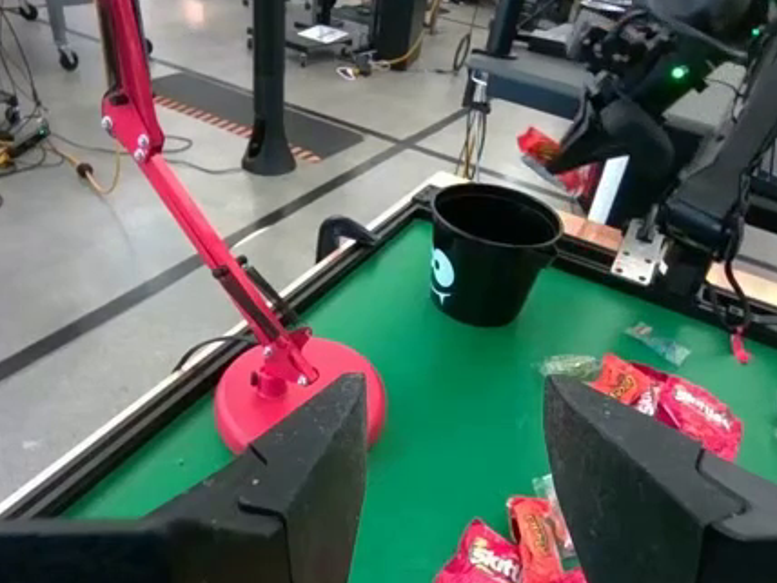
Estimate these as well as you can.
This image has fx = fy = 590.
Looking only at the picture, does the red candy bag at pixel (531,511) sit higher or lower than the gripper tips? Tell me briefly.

In the picture, the red candy bag at pixel (531,511) appears lower than the gripper tips.

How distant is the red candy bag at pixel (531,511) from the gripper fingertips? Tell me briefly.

381 millimeters away.

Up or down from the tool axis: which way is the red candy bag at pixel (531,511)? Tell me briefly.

You'd move down.

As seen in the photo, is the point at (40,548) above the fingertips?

No.

